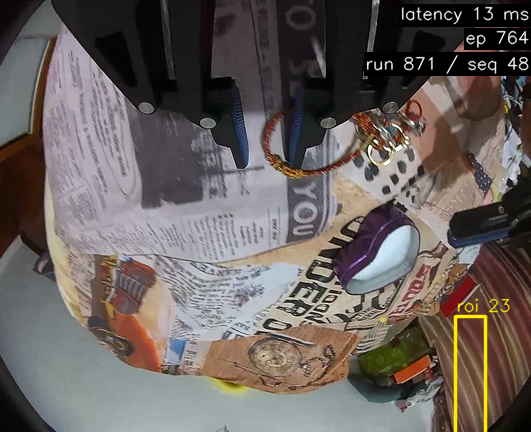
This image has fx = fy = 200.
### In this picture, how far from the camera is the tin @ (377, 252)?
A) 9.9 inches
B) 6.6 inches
B

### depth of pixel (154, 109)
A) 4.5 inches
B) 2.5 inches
B

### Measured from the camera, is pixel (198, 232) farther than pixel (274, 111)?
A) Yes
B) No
A

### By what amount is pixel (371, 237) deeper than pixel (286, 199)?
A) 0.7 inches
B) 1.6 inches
B

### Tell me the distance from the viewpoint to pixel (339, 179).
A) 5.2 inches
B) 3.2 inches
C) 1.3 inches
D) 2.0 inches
A

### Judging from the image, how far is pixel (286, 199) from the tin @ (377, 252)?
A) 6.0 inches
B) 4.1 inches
B

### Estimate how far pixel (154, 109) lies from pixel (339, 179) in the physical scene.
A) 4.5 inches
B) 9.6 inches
A

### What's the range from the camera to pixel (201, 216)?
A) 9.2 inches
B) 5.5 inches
B

